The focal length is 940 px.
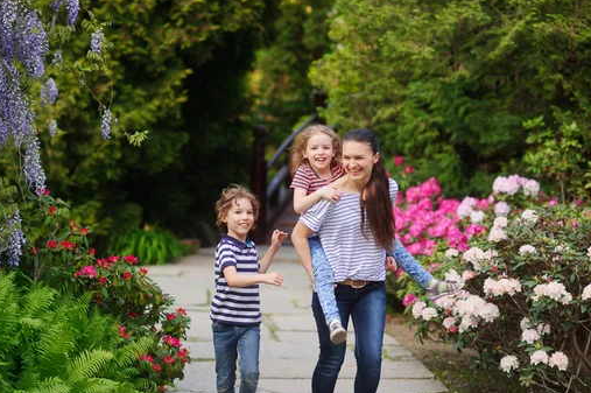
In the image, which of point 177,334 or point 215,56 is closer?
point 177,334

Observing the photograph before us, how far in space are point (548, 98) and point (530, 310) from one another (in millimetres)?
3327

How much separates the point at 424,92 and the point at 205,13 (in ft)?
10.6

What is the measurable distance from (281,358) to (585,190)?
119 inches

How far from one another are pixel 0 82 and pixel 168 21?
6.47 m

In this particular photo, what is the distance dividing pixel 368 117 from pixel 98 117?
326cm

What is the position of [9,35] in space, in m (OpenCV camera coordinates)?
(-1.52, -0.85, 5.01)

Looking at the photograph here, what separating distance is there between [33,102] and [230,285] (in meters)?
1.73

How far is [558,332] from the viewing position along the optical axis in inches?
216

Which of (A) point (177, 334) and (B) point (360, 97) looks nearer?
(A) point (177, 334)

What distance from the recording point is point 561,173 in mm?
7741

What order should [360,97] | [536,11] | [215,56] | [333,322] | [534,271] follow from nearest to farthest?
1. [333,322]
2. [534,271]
3. [536,11]
4. [360,97]
5. [215,56]

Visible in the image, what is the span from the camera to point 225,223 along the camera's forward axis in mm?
4820

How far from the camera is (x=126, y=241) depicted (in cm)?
1165

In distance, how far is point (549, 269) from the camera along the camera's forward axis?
5.39m

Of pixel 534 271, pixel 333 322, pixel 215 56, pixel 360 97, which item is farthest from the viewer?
pixel 215 56

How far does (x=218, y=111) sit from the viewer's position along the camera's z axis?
13.6 m

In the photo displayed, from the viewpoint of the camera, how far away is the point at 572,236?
222 inches

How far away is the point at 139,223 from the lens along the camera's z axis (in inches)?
473

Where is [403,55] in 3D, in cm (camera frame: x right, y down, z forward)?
(106, -137, 918)

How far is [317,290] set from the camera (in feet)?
14.3

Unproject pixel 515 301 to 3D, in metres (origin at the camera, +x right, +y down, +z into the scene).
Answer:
(1.27, 0.60, 5.41)

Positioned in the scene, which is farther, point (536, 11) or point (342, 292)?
point (536, 11)
